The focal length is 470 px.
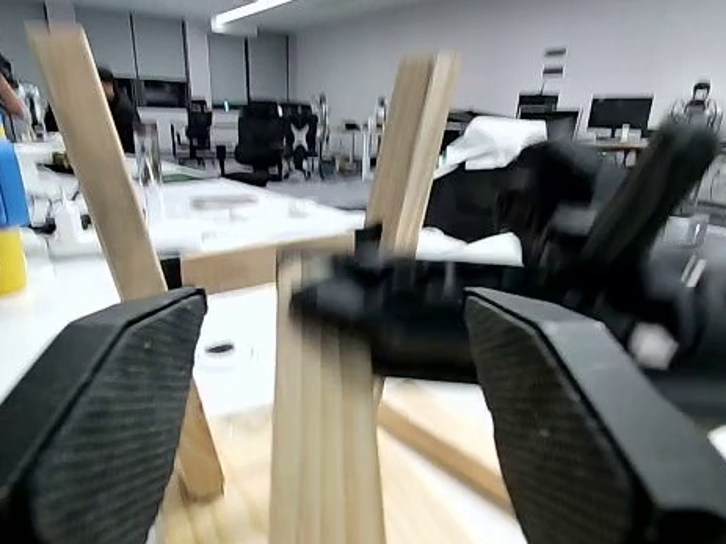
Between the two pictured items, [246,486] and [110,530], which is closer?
[110,530]

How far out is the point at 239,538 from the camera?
21.5cm

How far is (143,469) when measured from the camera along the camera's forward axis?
71mm

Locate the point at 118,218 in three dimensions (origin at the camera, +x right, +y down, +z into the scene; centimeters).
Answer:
(-10.0, -2.2, 18.8)

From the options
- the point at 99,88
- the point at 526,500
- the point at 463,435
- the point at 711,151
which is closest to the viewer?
the point at 526,500

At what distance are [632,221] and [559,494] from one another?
0.083m

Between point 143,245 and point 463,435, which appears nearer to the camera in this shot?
point 143,245

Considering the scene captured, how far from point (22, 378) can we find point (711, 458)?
84 millimetres

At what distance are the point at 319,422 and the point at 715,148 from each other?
4.42 inches

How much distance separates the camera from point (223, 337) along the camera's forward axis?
45.4 cm

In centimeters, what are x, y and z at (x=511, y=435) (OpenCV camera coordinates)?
(2.4, 2.7, 8.0)

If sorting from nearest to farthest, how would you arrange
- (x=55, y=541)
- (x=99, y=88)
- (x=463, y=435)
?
(x=55, y=541) < (x=99, y=88) < (x=463, y=435)

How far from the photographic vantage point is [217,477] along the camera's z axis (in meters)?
0.234

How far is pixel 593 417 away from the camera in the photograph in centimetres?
5.9

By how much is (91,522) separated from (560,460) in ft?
0.200

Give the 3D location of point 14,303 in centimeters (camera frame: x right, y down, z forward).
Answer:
(-40.2, 3.6, 52.3)

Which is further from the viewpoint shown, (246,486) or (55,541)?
(246,486)

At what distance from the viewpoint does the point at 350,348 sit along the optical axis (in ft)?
0.405

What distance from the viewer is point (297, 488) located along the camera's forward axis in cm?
10.3

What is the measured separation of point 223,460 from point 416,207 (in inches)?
7.00

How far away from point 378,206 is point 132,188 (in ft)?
0.438

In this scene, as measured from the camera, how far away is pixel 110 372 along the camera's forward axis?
0.209ft

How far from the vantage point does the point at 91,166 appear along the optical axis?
0.589ft
